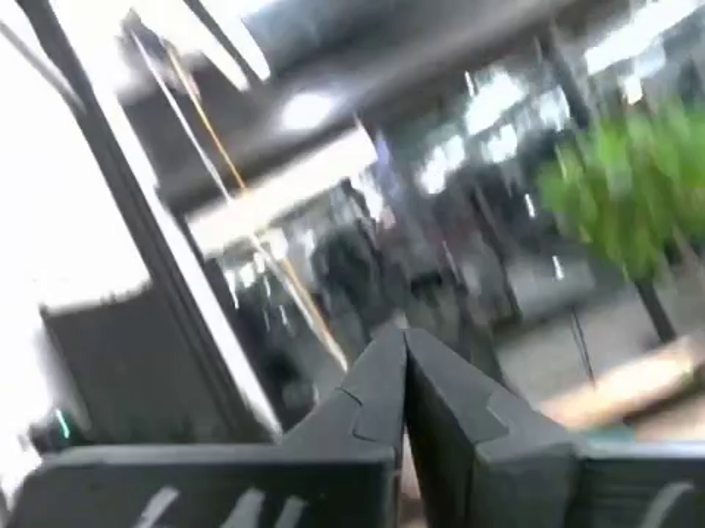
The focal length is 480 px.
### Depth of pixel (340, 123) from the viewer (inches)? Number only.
149.3

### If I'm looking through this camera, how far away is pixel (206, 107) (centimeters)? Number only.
384.6

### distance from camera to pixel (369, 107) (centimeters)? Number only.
374.3

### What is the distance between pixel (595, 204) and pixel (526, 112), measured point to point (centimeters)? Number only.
337.6

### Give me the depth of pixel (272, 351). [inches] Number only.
147.5

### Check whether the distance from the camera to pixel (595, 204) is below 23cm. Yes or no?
No

